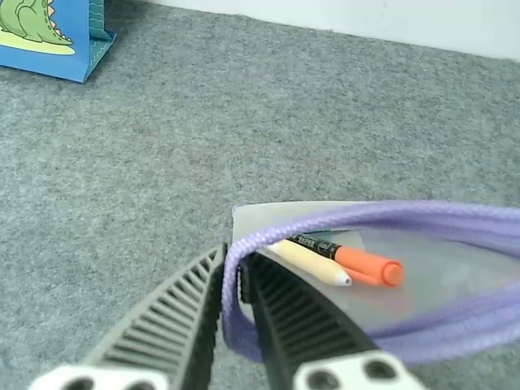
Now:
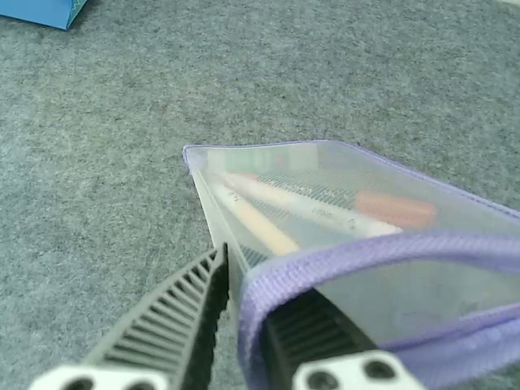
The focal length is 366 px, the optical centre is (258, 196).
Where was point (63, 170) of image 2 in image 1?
[76, 208]
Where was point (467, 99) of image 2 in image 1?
[447, 142]
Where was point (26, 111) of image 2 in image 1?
[44, 155]
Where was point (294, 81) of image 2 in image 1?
[289, 127]
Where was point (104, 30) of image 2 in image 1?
[117, 83]
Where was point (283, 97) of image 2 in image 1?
[279, 141]
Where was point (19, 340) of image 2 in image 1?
[30, 370]
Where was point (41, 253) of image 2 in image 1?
[52, 286]
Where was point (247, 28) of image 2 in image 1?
[245, 81]
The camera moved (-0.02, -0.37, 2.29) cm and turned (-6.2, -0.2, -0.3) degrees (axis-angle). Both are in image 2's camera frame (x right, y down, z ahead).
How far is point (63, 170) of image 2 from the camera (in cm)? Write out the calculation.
Match in image 1: (76, 208)
Lens distortion: small
Corrected for the turn = (76, 208) rotated by (6.2, 0.2, 0.3) degrees = (77, 167)
Shift in x = 77 − 63 = 14 px
Pixels from centre = 77 − 258 = -181 px
Depth = (focal length × move right − pixels from centre × move ahead) ÷ shift = (366 × (-0.02) − (-181) × 2.29) ÷ 14 = (-7.32 − (-414.49)) ÷ 14 = 407.17 ÷ 14 = 29.1 cm
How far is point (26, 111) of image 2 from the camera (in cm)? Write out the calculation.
Match in image 1: (44, 155)
Lens distortion: small
Corrected for the turn = (44, 155) rotated by (6.2, 0.2, 0.3) degrees = (42, 113)
Shift in x = 42 − 26 = 16 px
Pixels from centre = 42 − 258 = -216 px
Depth = (focal length × move right − pixels from centre × move ahead) ÷ shift = (366 × (-0.02) − (-216) × 2.29) ÷ 16 = (-7.32 − (-494.64)) ÷ 16 = 487.32 ÷ 16 = 30.5 cm
